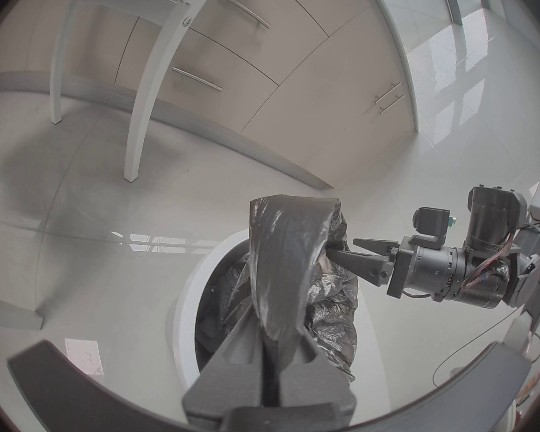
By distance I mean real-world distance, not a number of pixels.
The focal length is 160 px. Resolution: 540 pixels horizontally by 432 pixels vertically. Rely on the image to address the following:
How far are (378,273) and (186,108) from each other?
616mm

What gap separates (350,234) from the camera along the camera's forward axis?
3.304ft

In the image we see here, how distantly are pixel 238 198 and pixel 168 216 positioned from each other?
25.6 cm

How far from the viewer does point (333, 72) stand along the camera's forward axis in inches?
16.44

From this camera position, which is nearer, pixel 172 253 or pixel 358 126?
pixel 172 253

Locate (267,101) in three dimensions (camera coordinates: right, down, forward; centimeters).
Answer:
(-0.6, -38.6, 48.4)

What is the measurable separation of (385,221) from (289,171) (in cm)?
64.4

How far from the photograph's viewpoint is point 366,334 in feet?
2.25

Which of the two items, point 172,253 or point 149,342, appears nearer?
point 149,342

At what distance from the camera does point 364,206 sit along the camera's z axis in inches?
37.53

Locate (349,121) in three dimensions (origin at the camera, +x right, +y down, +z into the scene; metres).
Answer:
(0.356, -0.417, 0.622)

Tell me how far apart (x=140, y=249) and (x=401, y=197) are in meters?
1.16

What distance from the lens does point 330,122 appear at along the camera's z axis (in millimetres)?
615

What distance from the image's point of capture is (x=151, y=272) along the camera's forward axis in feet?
0.90

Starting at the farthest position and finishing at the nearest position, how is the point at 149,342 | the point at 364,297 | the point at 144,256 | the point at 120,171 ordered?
the point at 364,297 > the point at 120,171 > the point at 144,256 > the point at 149,342

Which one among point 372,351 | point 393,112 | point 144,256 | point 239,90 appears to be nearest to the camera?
point 144,256

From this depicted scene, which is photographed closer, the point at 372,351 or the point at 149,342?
the point at 149,342

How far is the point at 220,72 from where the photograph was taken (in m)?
0.36

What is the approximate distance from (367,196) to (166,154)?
1065 millimetres

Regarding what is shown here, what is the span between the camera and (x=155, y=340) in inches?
8.39

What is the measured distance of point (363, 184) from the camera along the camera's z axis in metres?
0.97

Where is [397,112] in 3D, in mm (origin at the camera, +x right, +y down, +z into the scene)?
(628, -507, 595)

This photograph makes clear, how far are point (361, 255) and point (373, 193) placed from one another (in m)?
0.96
